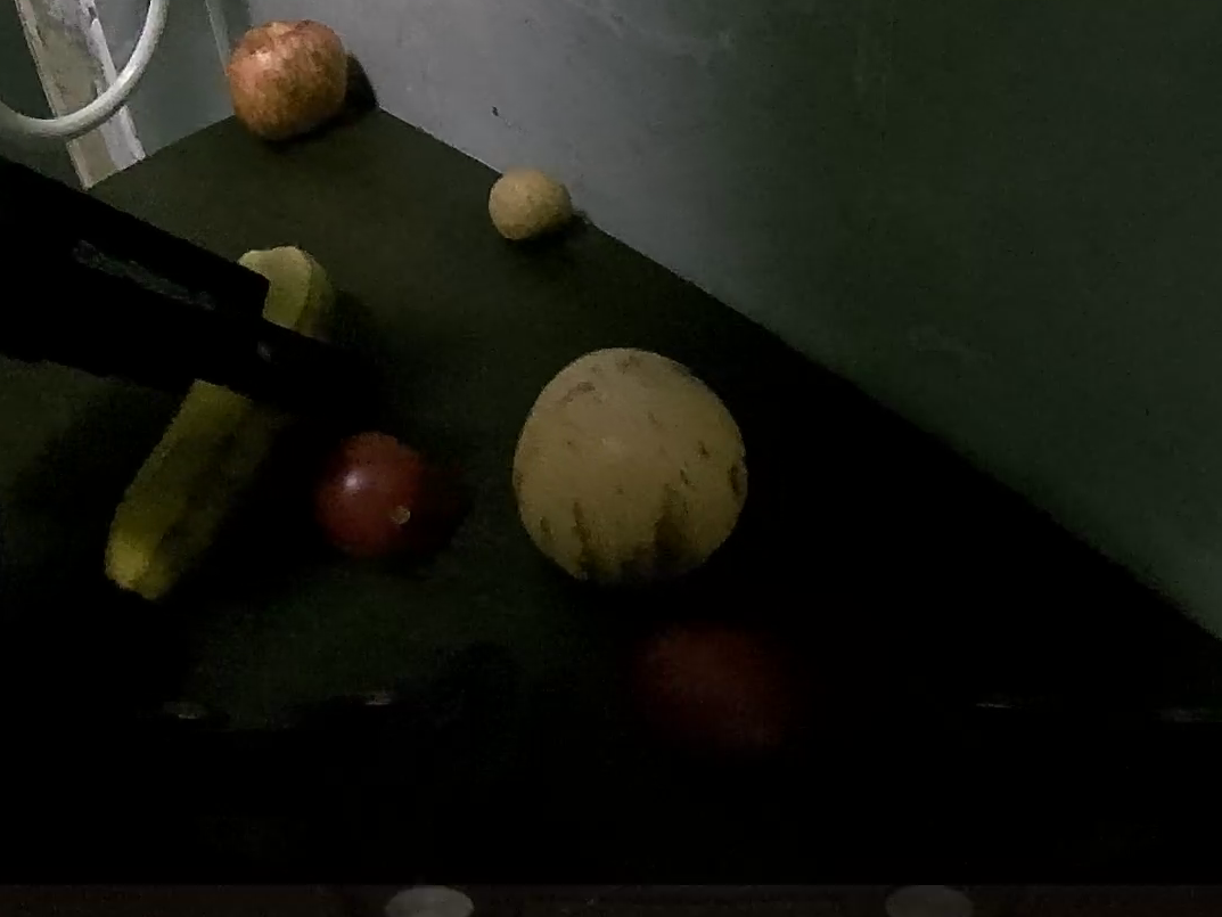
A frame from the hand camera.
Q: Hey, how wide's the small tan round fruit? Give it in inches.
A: 1.1 in.
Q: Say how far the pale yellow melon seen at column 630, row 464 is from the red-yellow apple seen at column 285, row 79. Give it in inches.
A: 12.0 in.
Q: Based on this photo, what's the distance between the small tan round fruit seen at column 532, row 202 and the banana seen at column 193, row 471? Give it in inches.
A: 5.9 in.
